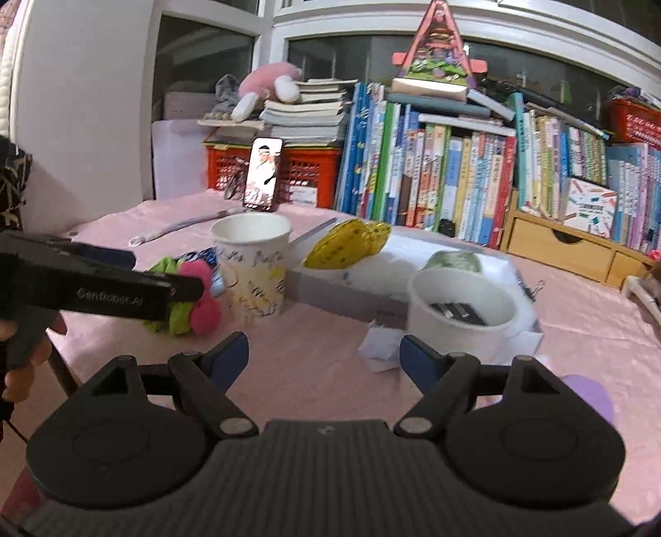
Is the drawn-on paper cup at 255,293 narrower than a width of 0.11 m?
yes
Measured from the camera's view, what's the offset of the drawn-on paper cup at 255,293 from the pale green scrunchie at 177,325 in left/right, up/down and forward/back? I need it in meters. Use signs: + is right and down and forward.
0.065, -0.027, 0.028
